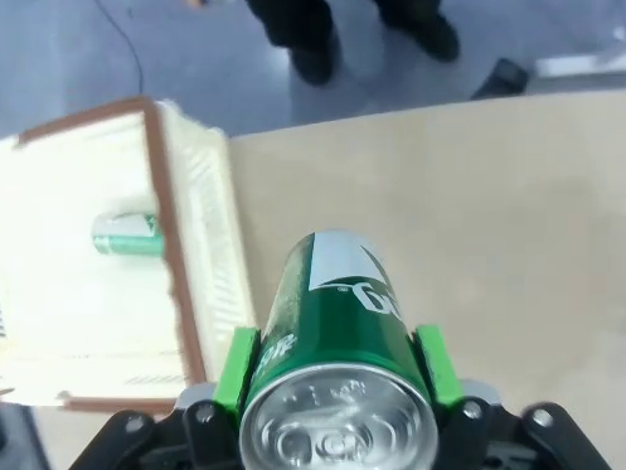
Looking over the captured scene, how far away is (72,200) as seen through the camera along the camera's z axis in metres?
0.542

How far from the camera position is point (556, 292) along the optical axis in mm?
503

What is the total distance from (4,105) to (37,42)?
282 mm

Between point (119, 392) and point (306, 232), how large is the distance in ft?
0.881

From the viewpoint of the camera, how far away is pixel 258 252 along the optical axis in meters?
0.528

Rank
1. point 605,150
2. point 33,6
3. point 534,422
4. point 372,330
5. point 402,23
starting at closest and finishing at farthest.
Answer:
1. point 534,422
2. point 372,330
3. point 605,150
4. point 402,23
5. point 33,6

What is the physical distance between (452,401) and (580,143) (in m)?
0.505

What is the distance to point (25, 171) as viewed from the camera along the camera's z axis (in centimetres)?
47.3

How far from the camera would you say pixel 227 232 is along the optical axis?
505mm

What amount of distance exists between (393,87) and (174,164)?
44.67 inches

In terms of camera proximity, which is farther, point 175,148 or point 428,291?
point 428,291

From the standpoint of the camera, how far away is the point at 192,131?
16.56 inches

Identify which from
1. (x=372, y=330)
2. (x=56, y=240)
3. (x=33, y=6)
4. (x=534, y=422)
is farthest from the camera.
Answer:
(x=33, y=6)

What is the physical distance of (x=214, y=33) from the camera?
4.497 ft

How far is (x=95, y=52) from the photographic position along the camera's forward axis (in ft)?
4.630

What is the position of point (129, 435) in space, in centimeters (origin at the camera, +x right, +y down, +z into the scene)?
(-4.1, 4.6, 9.1)

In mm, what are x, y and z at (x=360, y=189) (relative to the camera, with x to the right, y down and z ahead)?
(54, -51, 513)

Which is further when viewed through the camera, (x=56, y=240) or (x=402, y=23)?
(x=402, y=23)

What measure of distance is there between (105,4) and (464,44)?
1.260 meters

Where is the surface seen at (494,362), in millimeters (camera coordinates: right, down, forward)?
(222, 156, 515)

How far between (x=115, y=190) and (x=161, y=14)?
112.7cm

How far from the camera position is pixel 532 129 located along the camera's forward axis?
1.609 feet

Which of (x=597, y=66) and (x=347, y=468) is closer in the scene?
(x=347, y=468)
